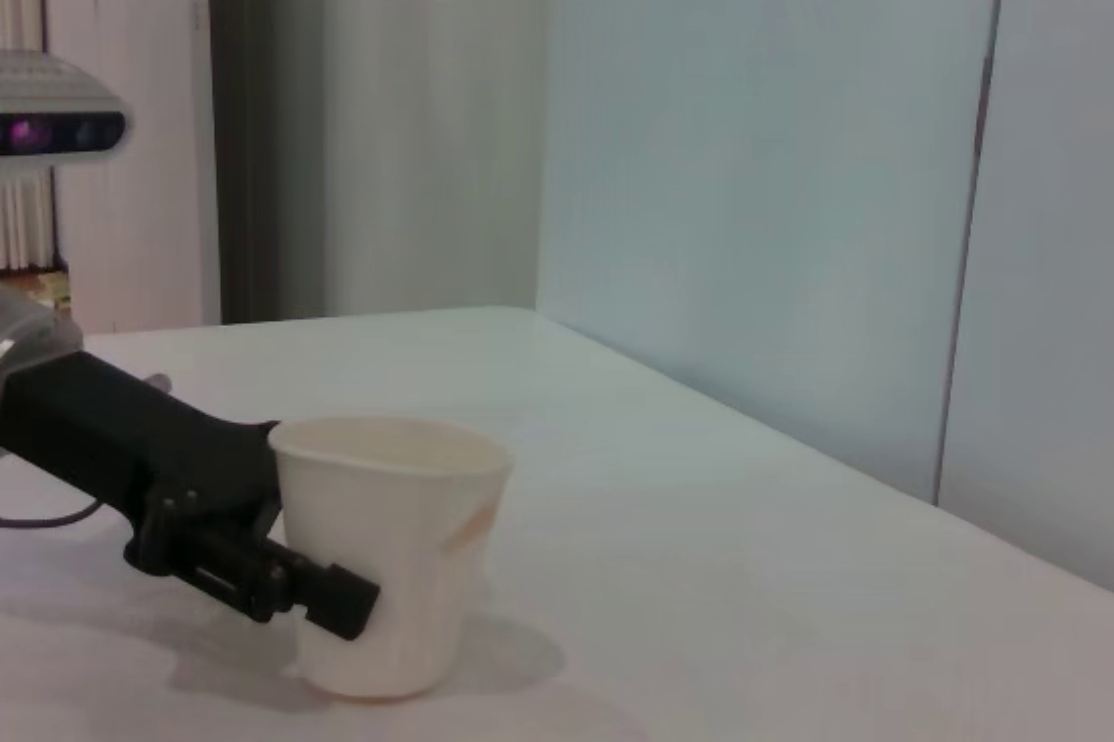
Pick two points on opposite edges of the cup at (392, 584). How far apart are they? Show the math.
Physical size ≈ 9.6 cm
Opposite edges: (392, 417), (392, 698)
Size in pixels = 698 - 417 = 281 px
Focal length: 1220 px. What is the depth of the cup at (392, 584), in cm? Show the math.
Depth = focal length · physical size / size in pixels = 1220 · 9.6 / 281 = 41.7 cm
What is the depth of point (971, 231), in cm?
56.4
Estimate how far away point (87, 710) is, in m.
0.391
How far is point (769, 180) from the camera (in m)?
0.675
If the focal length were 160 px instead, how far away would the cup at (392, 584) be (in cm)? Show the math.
Depth = focal length · physical size / size in pixels = 160 · 9.6 / 281 = 5.5 cm
